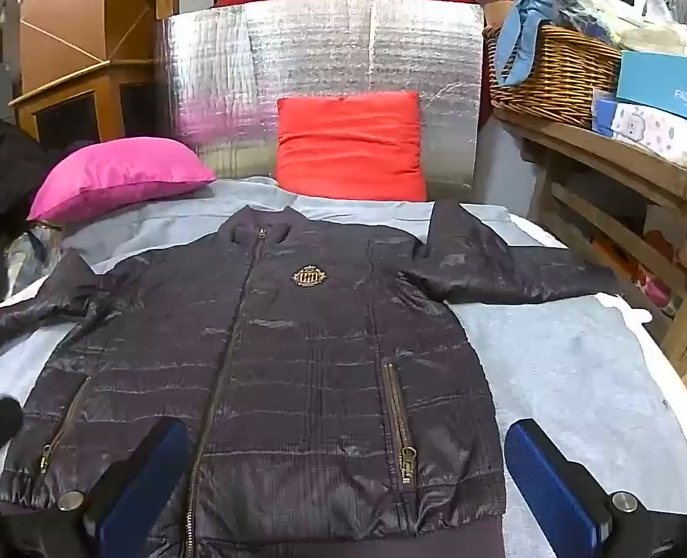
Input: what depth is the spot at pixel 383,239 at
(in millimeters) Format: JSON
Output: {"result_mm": 586}
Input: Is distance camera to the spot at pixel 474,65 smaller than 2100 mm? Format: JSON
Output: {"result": true}
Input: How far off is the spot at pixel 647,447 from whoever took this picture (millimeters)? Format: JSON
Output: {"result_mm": 259}
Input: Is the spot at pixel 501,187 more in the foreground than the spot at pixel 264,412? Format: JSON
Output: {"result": false}
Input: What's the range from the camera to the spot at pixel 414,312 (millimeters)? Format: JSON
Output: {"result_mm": 434}
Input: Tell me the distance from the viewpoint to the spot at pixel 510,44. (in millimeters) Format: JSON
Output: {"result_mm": 716}
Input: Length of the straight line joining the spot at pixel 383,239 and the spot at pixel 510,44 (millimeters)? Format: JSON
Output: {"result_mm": 608}
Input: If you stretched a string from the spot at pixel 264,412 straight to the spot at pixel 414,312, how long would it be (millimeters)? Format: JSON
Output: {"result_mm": 208}
